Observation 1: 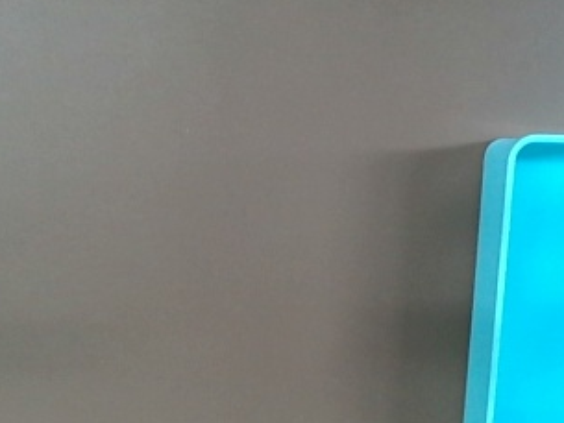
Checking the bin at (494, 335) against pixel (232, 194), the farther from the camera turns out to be pixel (232, 194).
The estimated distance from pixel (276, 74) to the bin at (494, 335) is 21.8 cm.
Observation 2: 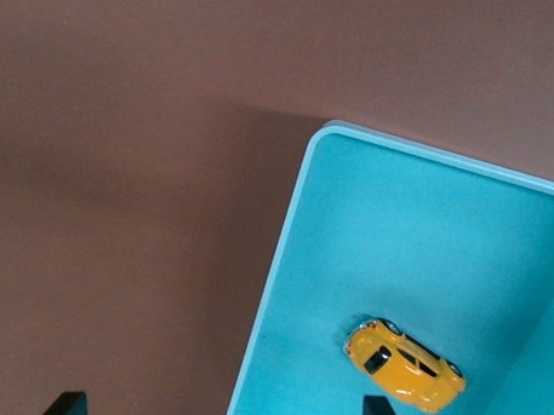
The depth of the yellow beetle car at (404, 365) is 37.3 cm.
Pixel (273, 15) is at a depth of 33.0 cm.
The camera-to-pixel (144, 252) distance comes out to 39.4 cm.
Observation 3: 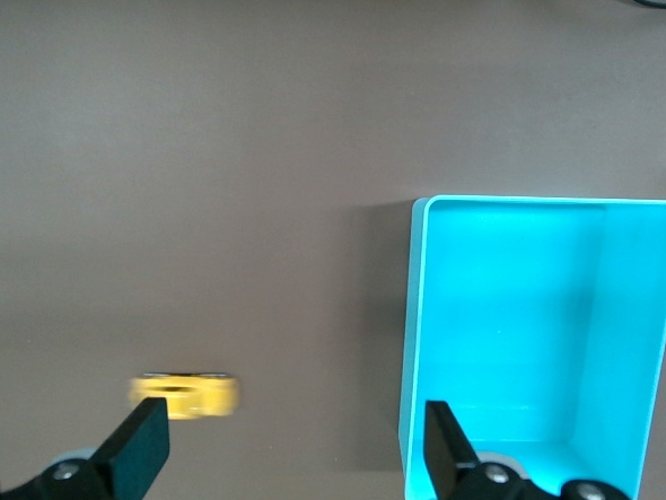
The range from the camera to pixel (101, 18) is 44.6 cm.
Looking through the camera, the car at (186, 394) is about 51.9 cm away.
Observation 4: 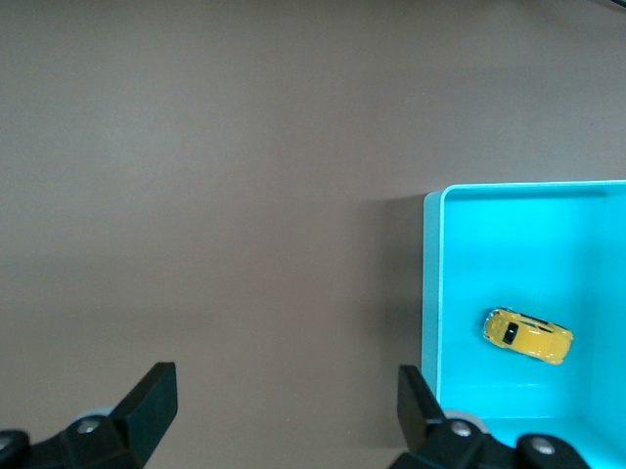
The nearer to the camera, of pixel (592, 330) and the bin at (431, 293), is the bin at (431, 293).
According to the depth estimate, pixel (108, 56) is 44.9 cm from the camera.
